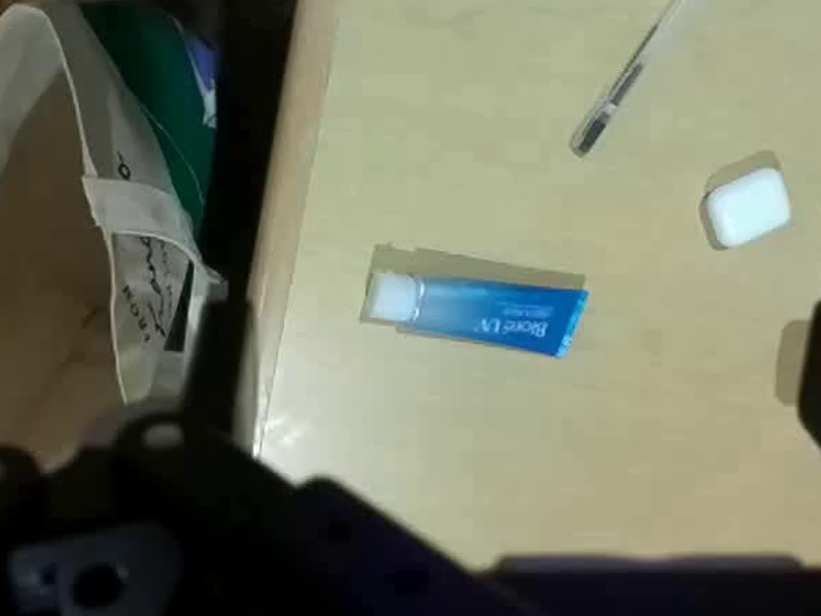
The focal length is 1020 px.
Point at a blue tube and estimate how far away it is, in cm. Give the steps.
Location: (502, 314)
Endpoints: (371, 295), (576, 324)
Apparent size = sqrt((576 - 371)^2 + (324 - 295)^2) = 207 px
Actual size ≈ 14.3 cm
Depth = focal length * actual size / apparent size = 1020 * 14.3 / 207 = 70.5 cm
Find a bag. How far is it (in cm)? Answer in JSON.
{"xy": [15, 272], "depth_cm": 88.2}
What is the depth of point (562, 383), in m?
0.727
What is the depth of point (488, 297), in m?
0.676
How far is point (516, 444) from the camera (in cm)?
73.8
